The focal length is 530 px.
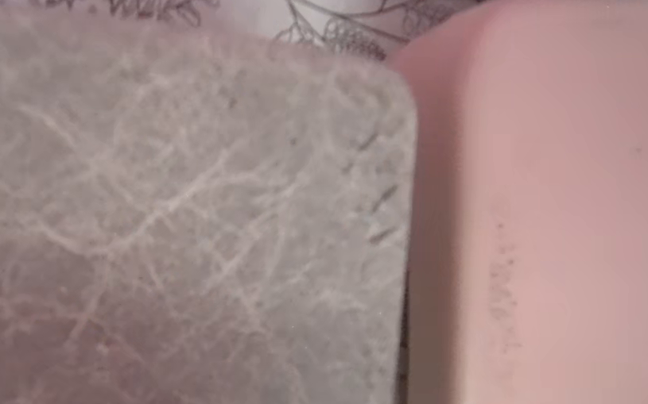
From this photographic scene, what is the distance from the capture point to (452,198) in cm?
10.6

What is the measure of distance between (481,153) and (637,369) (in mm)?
56

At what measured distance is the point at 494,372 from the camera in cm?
10.7

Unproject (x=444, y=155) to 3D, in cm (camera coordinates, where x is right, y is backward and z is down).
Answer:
(1.9, -10.6, -0.6)

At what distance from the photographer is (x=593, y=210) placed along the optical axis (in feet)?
0.380

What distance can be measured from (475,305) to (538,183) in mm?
22

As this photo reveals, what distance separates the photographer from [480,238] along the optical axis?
105 mm

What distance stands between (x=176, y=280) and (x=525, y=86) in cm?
7.2

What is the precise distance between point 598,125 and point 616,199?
0.013 m

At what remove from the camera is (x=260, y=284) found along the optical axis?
6.6cm

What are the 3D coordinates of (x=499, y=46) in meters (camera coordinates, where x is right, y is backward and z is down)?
(0.026, -0.107, -0.022)

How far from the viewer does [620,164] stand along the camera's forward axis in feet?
0.388

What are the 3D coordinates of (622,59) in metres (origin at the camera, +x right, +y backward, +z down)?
(0.048, -0.118, -0.021)

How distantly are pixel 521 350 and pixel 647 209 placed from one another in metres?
0.034

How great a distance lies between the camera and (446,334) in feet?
0.349

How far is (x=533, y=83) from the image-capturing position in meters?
0.109

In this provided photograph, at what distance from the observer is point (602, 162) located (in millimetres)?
116
